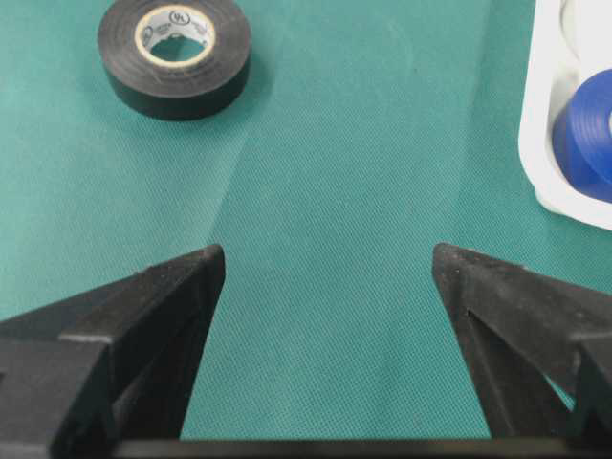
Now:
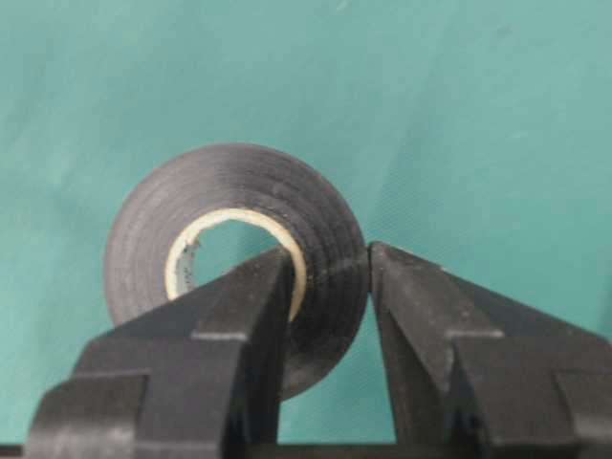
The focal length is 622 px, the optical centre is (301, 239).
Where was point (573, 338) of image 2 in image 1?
on the gripper
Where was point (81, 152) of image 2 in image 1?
out of view
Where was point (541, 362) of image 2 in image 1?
on the gripper
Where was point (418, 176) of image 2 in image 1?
out of view
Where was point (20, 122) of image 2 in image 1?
out of view
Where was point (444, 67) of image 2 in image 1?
out of view
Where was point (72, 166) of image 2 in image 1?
out of view
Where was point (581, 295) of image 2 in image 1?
[461, 31]
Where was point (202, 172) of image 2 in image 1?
out of view
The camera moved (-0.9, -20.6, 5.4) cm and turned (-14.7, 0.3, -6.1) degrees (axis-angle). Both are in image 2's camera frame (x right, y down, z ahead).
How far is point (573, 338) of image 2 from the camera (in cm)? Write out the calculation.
Same point in image 1: it moves with the camera, so can't triangulate
Depth by eye ~ 8.5 cm
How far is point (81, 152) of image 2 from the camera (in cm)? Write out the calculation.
Same point in image 1: out of view, so can't triangulate
Depth by eye ~ 22.5 cm
